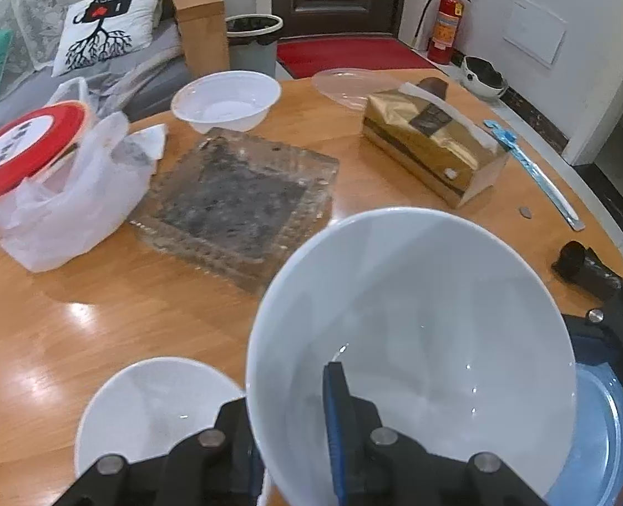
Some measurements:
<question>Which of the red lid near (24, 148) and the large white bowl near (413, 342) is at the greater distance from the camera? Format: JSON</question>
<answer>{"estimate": "red lid"}</answer>
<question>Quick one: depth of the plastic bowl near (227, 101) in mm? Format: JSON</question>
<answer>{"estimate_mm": 455}</answer>
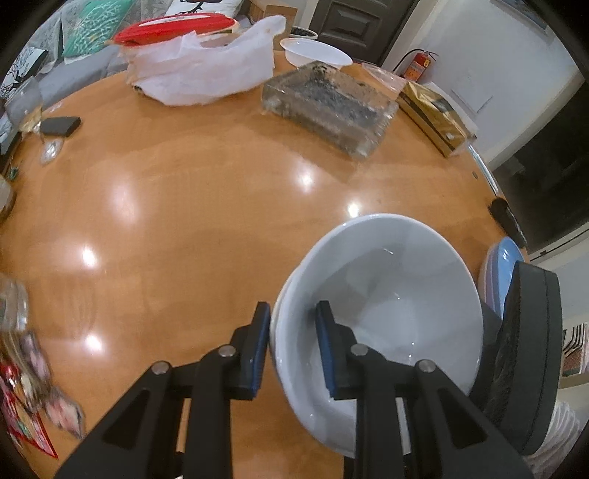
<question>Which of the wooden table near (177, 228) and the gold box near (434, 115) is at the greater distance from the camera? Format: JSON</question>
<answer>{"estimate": "gold box"}</answer>
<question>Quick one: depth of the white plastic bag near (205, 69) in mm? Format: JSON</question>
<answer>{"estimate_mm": 171}</answer>
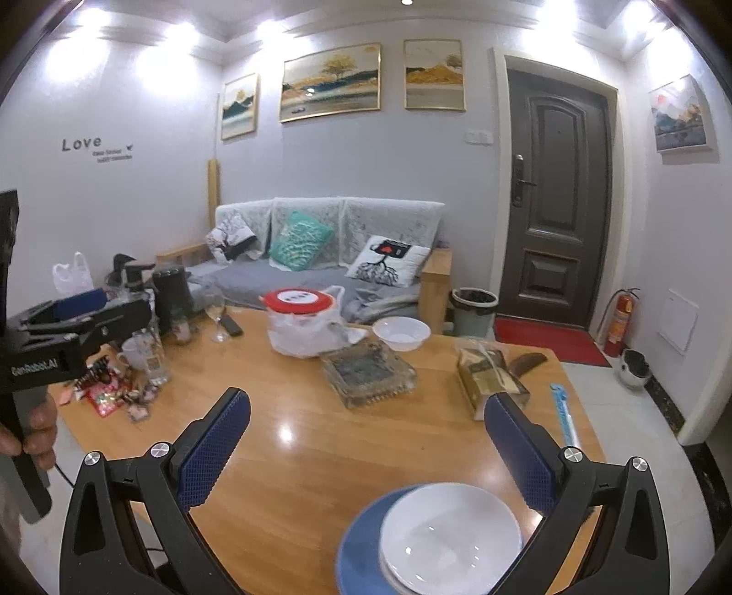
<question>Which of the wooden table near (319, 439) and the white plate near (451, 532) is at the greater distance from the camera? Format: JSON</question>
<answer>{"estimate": "wooden table"}</answer>
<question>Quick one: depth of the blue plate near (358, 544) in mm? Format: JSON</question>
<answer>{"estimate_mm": 223}</answer>
